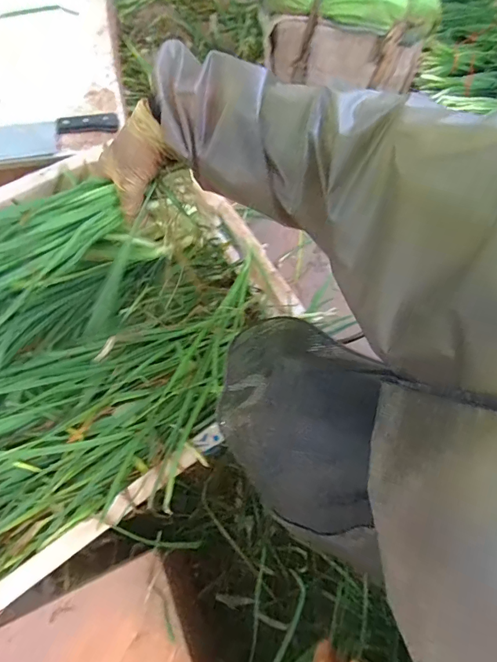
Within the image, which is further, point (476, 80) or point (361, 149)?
point (476, 80)

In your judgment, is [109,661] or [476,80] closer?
[109,661]

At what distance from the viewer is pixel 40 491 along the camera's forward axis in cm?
50.7

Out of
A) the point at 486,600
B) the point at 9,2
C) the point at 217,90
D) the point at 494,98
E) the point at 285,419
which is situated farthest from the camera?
the point at 494,98

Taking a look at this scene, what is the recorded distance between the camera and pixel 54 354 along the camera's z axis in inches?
20.60

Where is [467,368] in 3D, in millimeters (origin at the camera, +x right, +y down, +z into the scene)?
(129, 21, 226)

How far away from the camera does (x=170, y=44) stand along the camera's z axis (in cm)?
32.5

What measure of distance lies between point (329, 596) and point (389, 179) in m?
0.648

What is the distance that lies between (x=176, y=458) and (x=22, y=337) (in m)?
0.258

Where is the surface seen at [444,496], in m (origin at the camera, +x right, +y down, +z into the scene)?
(0.128, 0.106, 0.259)

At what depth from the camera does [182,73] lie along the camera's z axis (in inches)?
12.54

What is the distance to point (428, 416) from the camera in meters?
0.263

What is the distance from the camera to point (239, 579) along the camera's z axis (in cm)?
65.4

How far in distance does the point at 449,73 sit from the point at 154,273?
1023 millimetres

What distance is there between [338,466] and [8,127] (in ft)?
2.311

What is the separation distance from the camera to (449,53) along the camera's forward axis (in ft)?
3.226

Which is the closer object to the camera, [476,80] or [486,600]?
[486,600]

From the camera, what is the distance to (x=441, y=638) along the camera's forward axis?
289 millimetres

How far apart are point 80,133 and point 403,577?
28.46 inches

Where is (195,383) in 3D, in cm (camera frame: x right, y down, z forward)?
(-6.8, 6.5, 51.4)

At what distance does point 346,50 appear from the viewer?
0.835 m

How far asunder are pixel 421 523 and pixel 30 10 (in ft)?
3.348

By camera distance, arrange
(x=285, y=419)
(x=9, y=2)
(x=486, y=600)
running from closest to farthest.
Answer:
1. (x=486, y=600)
2. (x=285, y=419)
3. (x=9, y=2)
